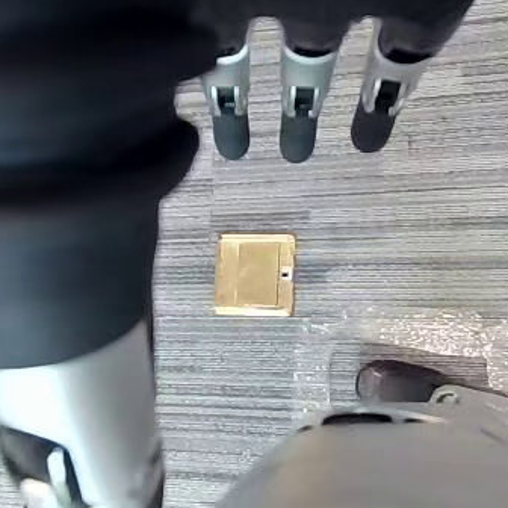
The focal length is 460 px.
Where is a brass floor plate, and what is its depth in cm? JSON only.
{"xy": [254, 274], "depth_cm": 62.1}
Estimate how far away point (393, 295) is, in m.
0.592
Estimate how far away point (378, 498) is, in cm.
16.6
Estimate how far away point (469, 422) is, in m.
0.242
